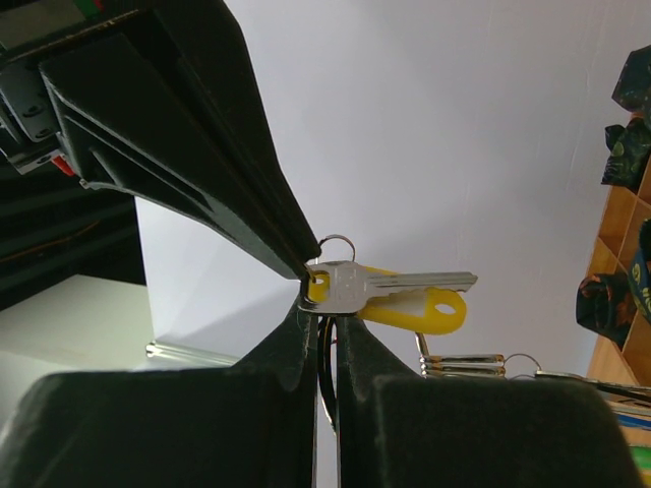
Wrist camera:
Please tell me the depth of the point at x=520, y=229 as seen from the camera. 66 centimeters.
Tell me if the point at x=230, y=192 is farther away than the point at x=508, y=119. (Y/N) N.
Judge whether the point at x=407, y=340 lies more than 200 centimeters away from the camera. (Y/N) N.
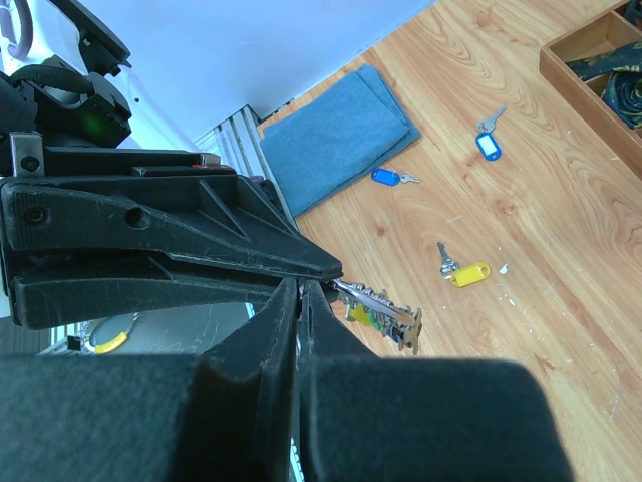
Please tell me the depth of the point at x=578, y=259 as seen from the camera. 45 centimeters.
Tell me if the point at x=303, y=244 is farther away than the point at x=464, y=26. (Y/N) N.
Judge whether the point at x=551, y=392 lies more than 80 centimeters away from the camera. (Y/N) N.
